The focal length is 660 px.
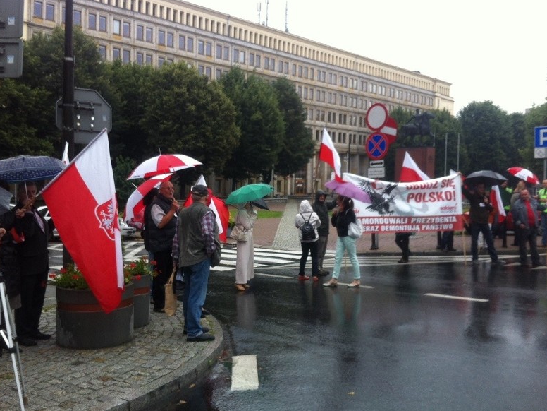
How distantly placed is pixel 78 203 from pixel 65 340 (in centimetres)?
213

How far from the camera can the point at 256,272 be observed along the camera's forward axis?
15003 mm

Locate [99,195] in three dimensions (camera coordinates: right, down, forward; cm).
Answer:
(-158, -9, 597)

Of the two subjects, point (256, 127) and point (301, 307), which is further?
point (256, 127)

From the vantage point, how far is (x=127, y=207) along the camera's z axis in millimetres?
10794

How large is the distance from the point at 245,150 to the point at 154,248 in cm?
5733

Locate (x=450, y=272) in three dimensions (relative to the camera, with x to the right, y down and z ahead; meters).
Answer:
(3.86, 1.47, 14.33)

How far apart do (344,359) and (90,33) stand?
78424 mm

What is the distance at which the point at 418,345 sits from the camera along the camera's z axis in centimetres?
766

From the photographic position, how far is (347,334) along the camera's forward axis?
8.34m

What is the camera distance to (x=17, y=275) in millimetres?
7326

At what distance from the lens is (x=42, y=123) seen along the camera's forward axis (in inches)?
1852

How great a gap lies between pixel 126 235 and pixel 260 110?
4176 cm

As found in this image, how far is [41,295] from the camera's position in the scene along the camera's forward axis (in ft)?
25.3

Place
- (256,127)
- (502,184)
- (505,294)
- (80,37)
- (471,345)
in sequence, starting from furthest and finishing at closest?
(256,127) → (80,37) → (502,184) → (505,294) → (471,345)

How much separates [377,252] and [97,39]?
223 feet

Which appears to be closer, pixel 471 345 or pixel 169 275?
pixel 471 345

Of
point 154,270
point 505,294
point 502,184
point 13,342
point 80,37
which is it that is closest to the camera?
point 13,342

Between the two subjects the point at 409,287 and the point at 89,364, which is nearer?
the point at 89,364

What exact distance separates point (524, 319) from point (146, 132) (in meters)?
50.9

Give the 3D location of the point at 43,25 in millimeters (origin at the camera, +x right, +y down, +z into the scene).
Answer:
(-25285, -19786, 72292)

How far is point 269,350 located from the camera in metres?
7.56

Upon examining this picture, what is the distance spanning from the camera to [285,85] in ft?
261
